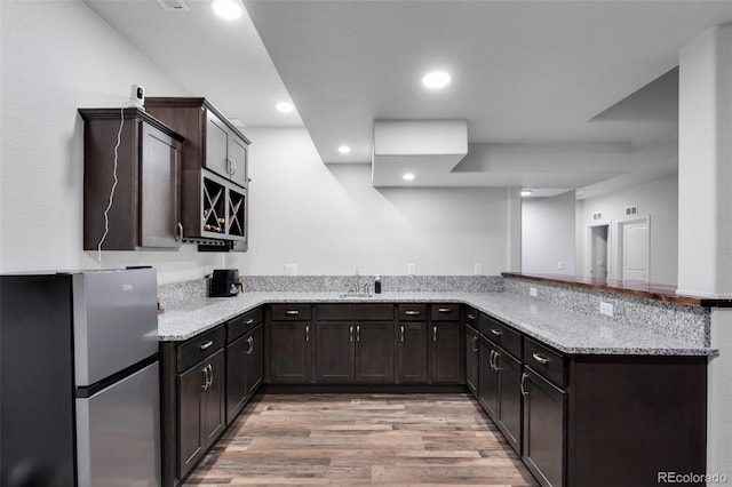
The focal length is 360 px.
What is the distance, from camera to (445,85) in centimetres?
219

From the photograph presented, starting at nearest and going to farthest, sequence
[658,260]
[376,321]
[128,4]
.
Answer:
[128,4] → [376,321] → [658,260]

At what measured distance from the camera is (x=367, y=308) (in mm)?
3451

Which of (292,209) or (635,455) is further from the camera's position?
(292,209)

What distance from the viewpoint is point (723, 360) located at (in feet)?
5.43

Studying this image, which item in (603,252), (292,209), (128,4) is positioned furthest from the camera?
(603,252)

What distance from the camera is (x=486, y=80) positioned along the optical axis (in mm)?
2143

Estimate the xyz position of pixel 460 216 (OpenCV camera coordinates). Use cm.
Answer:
(108, -31, 415)

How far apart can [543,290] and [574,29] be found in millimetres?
2150

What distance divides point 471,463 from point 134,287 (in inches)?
88.4

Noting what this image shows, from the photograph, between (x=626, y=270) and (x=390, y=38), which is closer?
(x=390, y=38)

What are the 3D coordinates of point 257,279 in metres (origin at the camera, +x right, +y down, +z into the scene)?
(-1.20, 0.40, 4.05)

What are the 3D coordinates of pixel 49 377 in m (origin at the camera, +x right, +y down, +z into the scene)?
(-1.26, 0.53, 1.44)

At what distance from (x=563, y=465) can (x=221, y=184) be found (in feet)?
9.33

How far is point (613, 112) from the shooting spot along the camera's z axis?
2811 millimetres

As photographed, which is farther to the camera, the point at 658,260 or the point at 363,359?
the point at 658,260

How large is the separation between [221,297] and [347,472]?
6.73 ft

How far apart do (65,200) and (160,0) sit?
4.02 feet

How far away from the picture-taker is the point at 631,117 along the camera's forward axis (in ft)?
9.26

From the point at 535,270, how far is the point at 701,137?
5268 mm

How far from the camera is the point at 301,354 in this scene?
344cm

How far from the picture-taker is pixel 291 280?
4.05 metres

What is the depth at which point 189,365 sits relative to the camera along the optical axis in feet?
6.92
